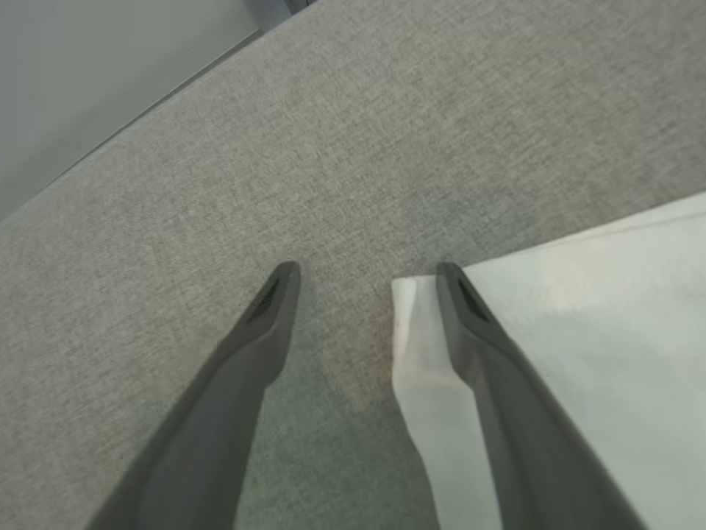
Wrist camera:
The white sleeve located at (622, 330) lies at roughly 89 millimetres from the camera.
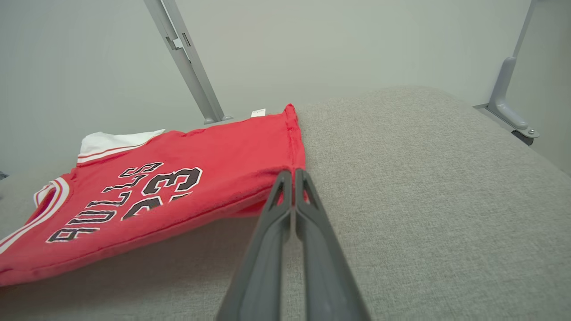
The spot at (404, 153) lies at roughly 262 millimetres from the camera.
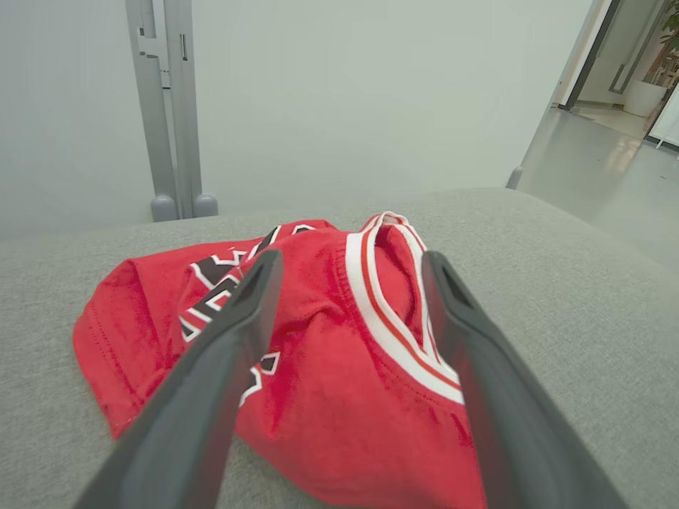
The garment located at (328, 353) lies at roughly 160 millimetres from the camera.
